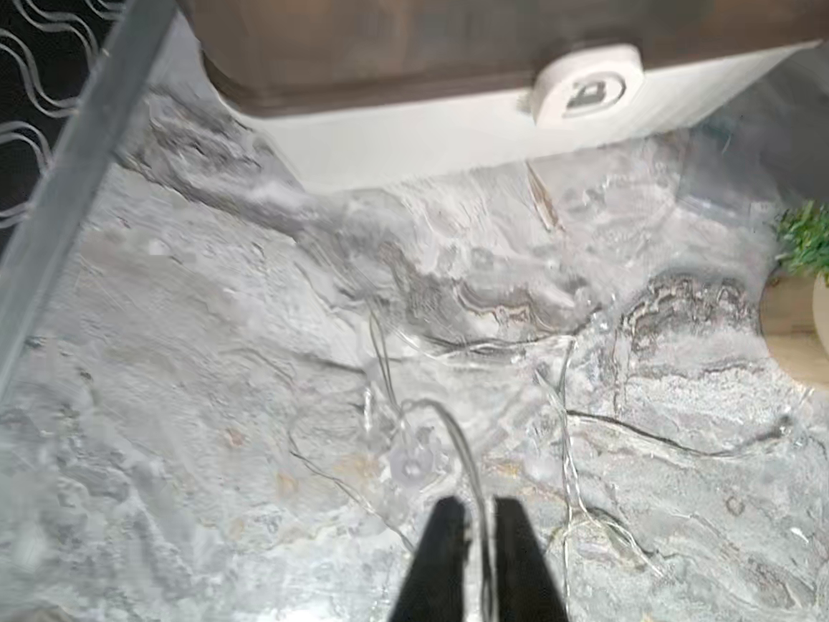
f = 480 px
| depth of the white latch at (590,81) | 0.212 metres |
